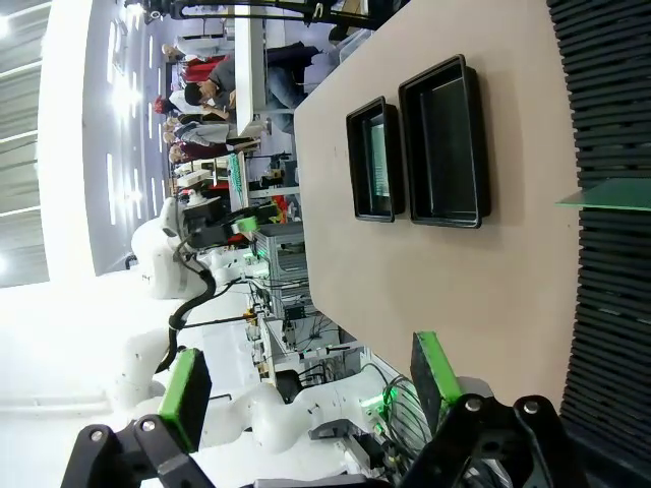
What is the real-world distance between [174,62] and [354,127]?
6.72 meters

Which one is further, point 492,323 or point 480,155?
point 492,323

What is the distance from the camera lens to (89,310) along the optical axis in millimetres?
3455

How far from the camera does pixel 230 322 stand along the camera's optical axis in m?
2.73

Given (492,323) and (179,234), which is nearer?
(492,323)

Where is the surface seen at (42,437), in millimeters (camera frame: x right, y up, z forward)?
(-3237, -2126, 2897)

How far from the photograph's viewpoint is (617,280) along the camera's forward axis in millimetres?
220

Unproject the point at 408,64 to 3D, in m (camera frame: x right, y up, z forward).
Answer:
(0.118, 0.269, 0.477)

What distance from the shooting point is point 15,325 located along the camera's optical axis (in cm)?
311.4

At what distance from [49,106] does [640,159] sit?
443.4cm

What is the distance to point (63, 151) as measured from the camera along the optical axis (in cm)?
309.7

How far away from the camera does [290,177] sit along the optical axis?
3.23 metres

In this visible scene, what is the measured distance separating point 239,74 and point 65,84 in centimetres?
264.6

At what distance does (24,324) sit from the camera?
3159 mm

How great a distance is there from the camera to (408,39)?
1.517 ft

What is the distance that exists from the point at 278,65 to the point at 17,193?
3.14 metres

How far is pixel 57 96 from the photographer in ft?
9.63

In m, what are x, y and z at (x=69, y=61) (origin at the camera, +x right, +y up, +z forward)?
(-2.776, 2.052, 2.914)

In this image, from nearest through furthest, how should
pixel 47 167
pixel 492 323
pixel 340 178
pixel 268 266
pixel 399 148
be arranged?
pixel 492 323 < pixel 399 148 < pixel 340 178 < pixel 268 266 < pixel 47 167

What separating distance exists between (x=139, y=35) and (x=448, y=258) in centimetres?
657.8

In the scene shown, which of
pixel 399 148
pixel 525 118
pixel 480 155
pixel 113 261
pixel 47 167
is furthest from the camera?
pixel 113 261

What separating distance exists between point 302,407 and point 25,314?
4044 mm

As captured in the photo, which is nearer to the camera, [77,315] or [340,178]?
[340,178]
